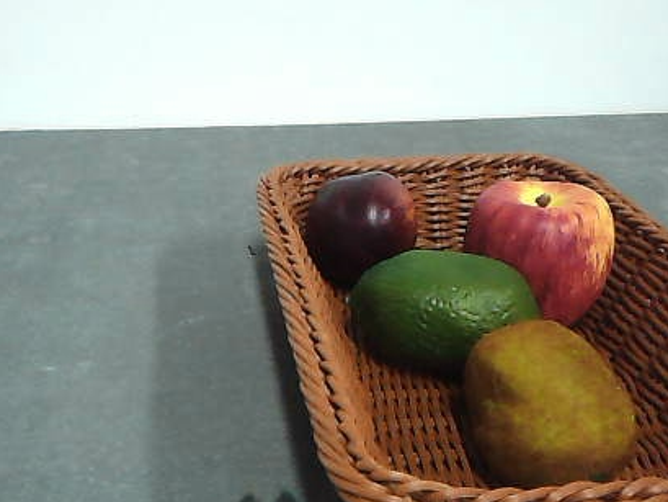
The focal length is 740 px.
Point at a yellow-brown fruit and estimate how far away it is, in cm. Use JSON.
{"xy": [546, 403], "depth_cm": 26.1}
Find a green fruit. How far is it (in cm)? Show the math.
Location: (440, 304)
Edge pixels: (371, 349), (498, 260)
Size in the image = √((498 − 371)² + (349 − 260)²) = 155 px
Real size ≈ 6.8 cm
Distance = focal length × real size / size in the image = 740 × 6.8 / 155 = 32.5 cm
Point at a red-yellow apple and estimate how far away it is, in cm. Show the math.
Location: (541, 239)
Edge pixels: (490, 185), (604, 284)
Size in the image = √((604 − 490)² + (284 − 185)²) = 151 px
Real size ≈ 7.2 cm
Distance = focal length × real size / size in the image = 740 × 7.2 / 151 = 35.3 cm
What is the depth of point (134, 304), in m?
0.419
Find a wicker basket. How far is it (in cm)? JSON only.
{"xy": [309, 318], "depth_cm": 29.3}
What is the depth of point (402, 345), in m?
0.327
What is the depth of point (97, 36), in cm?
65.1
